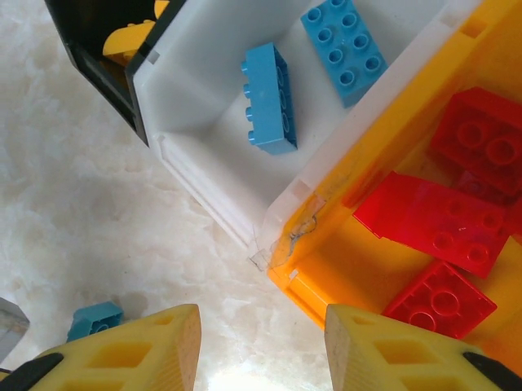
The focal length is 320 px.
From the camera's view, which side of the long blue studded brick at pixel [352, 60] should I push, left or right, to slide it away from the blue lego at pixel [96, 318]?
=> left
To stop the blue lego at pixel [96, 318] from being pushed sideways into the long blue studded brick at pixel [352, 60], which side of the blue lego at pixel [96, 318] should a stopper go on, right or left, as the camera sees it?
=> right
